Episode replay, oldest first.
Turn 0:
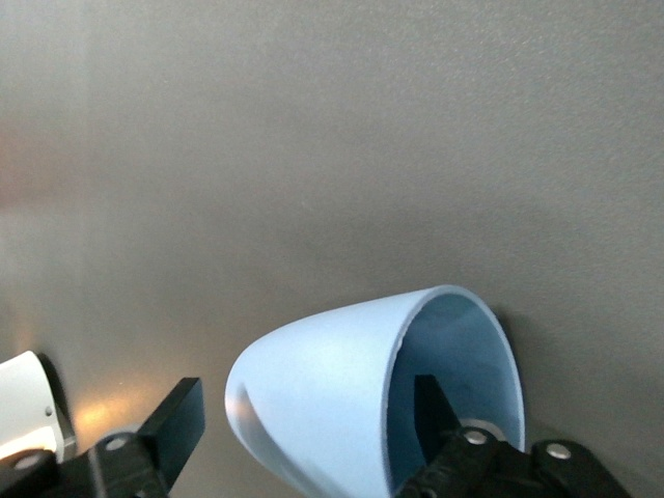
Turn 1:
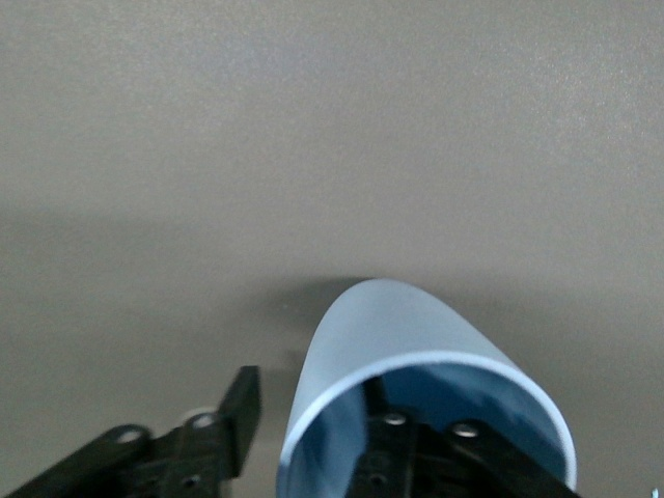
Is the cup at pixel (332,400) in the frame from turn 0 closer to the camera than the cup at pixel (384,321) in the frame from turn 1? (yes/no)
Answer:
Yes.
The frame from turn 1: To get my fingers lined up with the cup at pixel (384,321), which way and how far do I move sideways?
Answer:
Right 2.8 centimetres.
